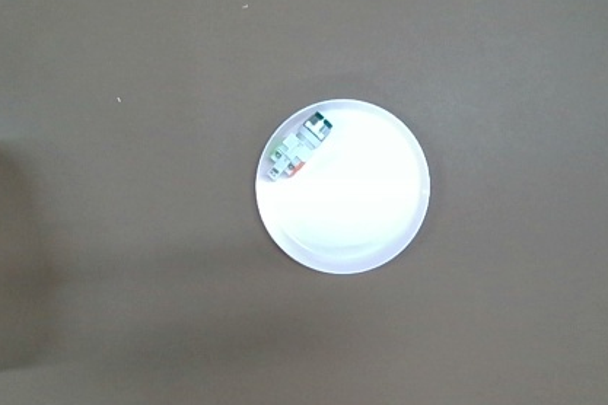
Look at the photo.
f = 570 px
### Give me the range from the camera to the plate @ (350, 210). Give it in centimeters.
It's about 61.3 centimeters away.

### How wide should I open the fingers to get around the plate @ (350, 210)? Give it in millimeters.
The plate @ (350, 210): about 184 millimeters.

